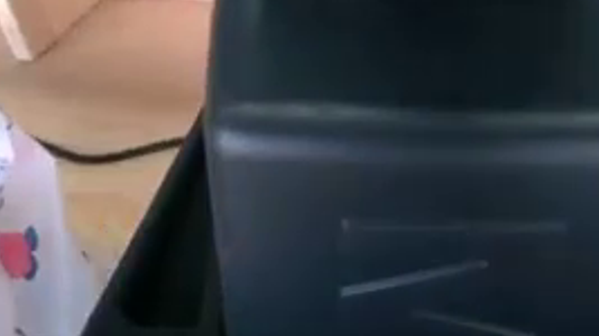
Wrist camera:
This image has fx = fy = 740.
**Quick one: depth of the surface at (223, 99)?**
5.7 centimeters.

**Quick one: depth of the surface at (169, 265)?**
9.1 centimeters.

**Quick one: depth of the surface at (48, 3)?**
59.3 centimeters.

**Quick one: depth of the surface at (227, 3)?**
6.7 centimeters.

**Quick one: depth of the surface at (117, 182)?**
46.0 centimeters.

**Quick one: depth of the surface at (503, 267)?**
6.1 centimeters.

